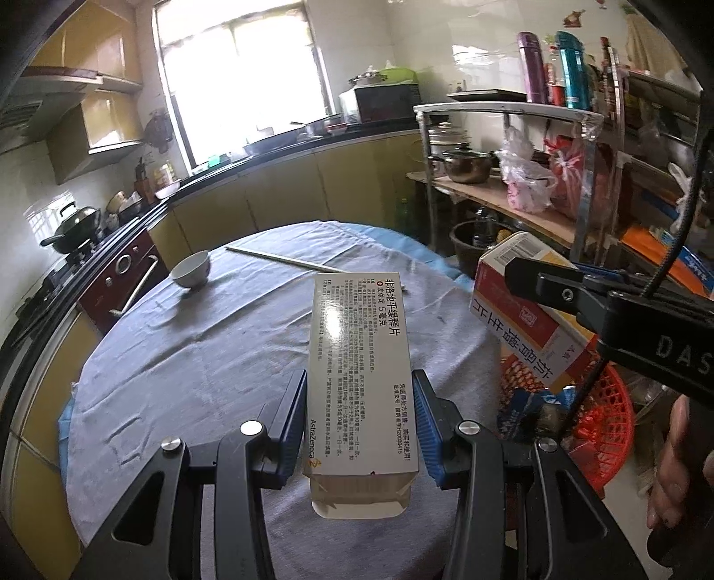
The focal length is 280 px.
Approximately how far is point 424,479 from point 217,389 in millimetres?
285

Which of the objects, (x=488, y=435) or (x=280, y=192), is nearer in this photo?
(x=488, y=435)

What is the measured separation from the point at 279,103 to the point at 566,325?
2.194 m

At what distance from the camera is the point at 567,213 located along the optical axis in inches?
21.10

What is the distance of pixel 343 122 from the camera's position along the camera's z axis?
1.511 meters

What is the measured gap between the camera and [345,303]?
0.135m

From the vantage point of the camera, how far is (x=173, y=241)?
1176mm

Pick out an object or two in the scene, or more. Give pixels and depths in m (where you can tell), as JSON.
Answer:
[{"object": "red basket", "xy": [612, 402]}, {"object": "grey tablecloth", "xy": [201, 357], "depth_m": 0.385}, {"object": "white medicine box", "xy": [362, 370], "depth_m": 0.114}, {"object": "bowl", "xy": [192, 270]}]

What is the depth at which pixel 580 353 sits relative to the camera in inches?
3.68

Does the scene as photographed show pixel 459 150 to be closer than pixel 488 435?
No

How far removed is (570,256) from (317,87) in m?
2.035

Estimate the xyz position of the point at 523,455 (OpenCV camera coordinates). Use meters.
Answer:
(0.051, 0.046, 0.064)

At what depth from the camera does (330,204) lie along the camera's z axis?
4.874ft

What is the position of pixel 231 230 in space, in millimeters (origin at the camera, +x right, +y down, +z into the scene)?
(-702, -427, 1389)

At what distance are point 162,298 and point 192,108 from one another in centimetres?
176.6

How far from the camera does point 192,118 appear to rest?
1.392 m

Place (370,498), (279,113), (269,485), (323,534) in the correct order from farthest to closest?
(279,113) > (323,534) > (370,498) > (269,485)

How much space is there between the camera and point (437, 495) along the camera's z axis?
19.0 centimetres
